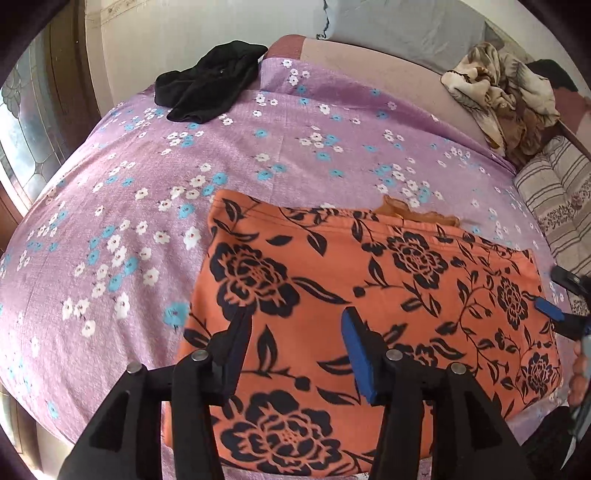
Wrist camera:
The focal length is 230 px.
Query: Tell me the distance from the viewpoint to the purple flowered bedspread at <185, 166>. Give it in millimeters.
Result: Approximately 306 mm
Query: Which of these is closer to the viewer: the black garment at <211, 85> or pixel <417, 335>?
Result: Pixel <417, 335>
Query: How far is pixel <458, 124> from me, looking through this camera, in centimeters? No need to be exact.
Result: Approximately 42 cm
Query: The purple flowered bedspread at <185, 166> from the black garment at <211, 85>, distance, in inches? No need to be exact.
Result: Approximately 10 in
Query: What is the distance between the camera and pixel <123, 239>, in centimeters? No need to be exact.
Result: Approximately 22 cm
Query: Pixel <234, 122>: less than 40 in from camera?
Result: Yes
